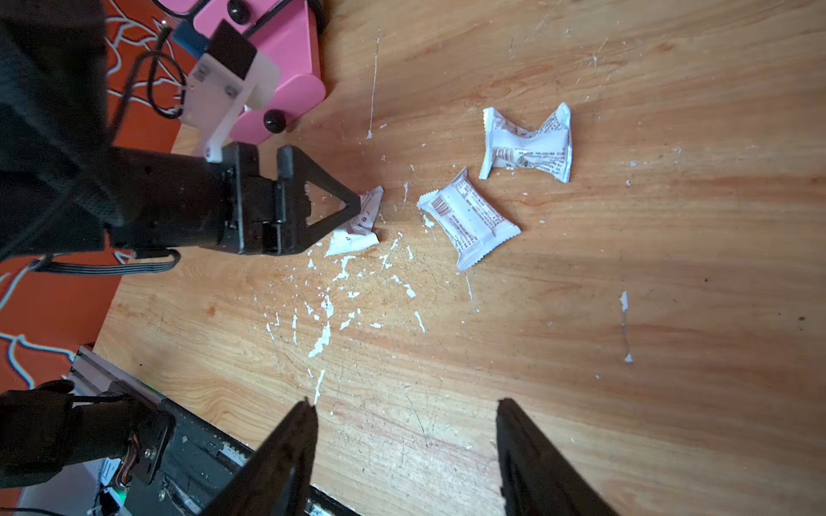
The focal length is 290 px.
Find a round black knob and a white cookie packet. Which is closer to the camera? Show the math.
Round black knob: pixel (273, 117), depth ≈ 41.2 cm
White cookie packet: pixel (474, 226), depth ≈ 23.4 cm
Comparison: 23.4 < 41.2
Answer: white cookie packet
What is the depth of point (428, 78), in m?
0.327
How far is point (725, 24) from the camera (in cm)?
20.8
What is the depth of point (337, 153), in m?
0.363
